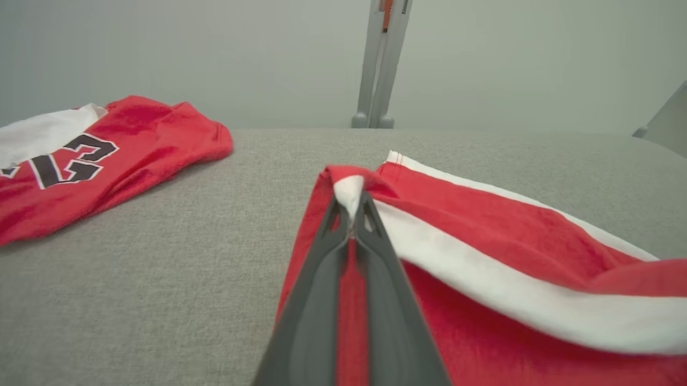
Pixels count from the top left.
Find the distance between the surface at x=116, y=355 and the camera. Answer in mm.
140 mm
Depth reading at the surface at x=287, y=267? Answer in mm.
187 mm
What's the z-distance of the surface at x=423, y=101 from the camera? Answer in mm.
650 mm
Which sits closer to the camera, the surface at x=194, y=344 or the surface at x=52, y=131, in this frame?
the surface at x=194, y=344
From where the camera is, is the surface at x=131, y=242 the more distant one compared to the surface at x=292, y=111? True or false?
false
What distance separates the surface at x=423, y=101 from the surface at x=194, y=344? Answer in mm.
652 mm
